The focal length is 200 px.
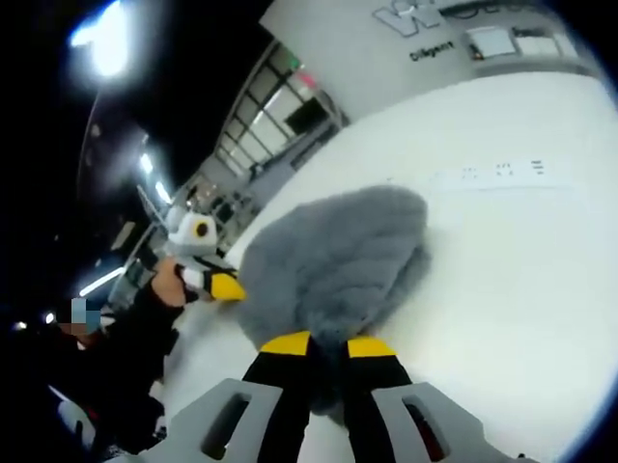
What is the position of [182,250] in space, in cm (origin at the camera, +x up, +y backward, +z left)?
(-1.4, -25.8, 21.3)

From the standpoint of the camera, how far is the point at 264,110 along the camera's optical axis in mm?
3549

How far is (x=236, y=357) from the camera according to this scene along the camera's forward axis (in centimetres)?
21.8

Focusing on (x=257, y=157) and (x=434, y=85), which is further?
(x=257, y=157)

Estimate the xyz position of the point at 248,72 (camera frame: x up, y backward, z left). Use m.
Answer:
(3.245, -2.736, 1.431)

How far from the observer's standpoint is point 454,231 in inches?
5.85

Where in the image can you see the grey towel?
[339,257]

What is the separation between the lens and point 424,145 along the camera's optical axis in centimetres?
28.1

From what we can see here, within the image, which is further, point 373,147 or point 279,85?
point 279,85

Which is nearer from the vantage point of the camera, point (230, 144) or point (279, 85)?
point (279, 85)

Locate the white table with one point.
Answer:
[521,241]

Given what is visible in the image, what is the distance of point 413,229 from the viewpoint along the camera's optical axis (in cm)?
13.0

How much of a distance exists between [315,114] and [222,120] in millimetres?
2701

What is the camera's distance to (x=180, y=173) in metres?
4.491

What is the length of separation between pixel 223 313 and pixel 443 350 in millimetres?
354

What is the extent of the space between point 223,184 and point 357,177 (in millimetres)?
6227

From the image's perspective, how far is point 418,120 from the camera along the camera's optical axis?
37.8 centimetres

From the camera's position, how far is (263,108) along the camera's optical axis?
351.7 cm

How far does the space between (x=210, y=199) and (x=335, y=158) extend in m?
5.379
